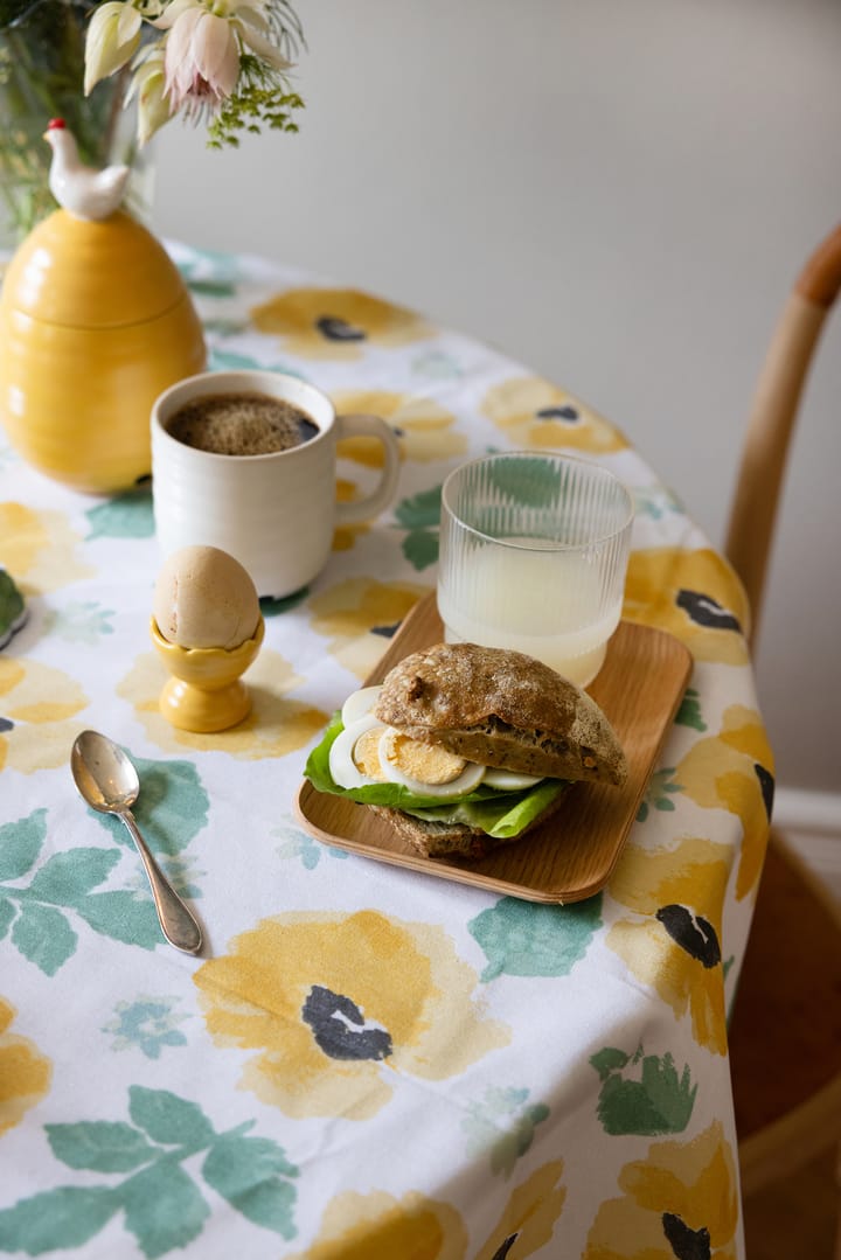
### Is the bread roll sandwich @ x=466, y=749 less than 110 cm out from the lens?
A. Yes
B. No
A

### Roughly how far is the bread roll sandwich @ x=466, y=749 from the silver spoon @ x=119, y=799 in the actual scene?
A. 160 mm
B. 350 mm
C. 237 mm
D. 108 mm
A

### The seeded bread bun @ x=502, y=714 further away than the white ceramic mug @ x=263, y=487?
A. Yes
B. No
B

